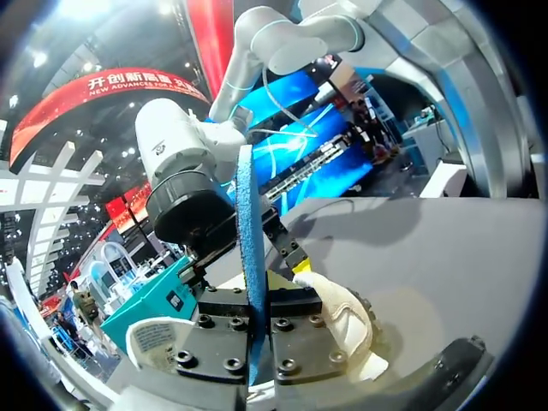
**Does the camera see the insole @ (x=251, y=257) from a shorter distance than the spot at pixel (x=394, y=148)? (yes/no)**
yes

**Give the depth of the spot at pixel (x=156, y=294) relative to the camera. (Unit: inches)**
about 14.2 in

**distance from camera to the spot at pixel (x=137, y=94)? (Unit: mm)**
about 2941 mm

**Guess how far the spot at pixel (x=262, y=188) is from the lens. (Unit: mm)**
about 2457 mm

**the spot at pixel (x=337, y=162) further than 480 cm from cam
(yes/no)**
no

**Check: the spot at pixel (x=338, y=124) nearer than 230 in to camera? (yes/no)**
yes

